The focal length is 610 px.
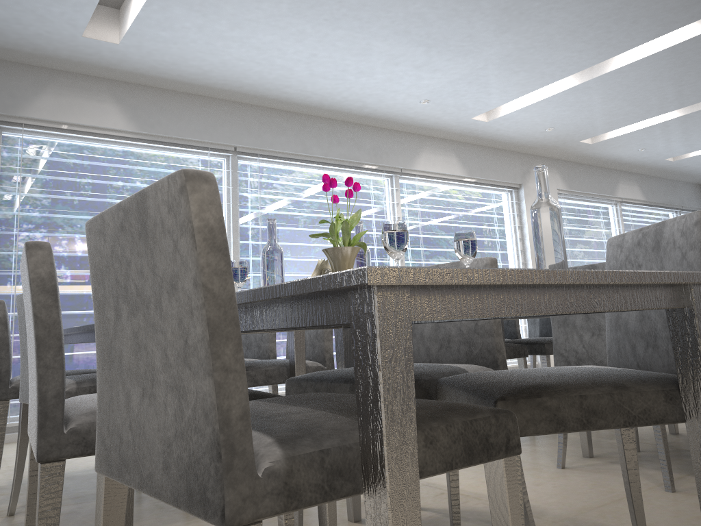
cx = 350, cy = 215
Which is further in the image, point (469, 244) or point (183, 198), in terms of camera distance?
point (469, 244)

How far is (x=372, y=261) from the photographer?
19.0ft

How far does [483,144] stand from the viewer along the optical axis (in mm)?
6678

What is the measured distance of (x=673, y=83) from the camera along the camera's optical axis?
5.22 meters

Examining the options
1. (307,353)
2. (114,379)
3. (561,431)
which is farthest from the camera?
(307,353)

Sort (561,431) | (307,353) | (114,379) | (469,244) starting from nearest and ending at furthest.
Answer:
1. (114,379)
2. (561,431)
3. (469,244)
4. (307,353)

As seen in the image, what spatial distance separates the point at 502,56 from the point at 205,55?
2.16 metres

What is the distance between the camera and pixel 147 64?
14.1 ft

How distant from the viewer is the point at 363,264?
4.82ft

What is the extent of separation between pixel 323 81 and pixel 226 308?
4.26 m

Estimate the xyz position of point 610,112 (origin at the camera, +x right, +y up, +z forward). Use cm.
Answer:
(252, 100, 587)

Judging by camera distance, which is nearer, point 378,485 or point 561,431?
point 378,485

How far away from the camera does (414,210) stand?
6207 mm

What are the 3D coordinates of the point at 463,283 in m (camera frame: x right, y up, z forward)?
(0.13, -0.08, 0.70)

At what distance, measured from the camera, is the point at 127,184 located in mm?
4602

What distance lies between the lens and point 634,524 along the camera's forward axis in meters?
1.41

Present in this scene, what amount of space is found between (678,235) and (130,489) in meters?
1.38

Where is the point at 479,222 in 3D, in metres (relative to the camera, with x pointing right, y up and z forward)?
(1.43, -0.08, 6.72)

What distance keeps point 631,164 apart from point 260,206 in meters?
5.28

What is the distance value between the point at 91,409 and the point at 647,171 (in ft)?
28.5

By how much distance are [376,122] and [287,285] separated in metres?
5.14

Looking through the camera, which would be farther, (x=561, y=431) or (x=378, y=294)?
(x=561, y=431)

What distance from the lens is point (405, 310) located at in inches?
26.6
